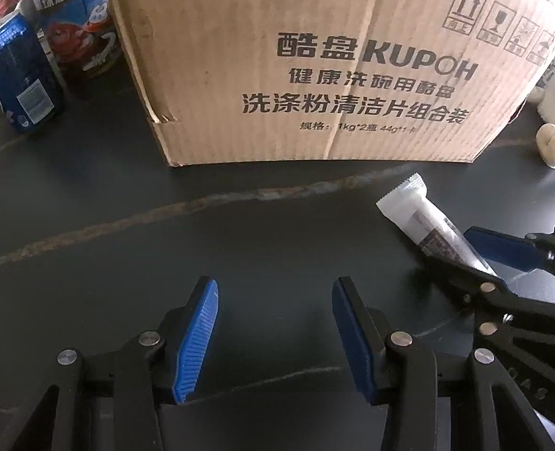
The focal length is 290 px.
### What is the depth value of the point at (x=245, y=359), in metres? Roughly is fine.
The point at (x=245, y=359) sits about 0.14 m away.

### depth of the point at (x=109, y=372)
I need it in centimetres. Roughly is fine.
7 cm.

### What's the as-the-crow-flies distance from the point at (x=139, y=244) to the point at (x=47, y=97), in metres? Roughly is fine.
Just about 0.18 m.

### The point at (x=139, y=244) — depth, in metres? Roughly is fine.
Close to 0.16 m.

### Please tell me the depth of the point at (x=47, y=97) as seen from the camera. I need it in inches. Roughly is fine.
That's 7 in.

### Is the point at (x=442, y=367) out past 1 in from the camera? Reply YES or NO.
YES

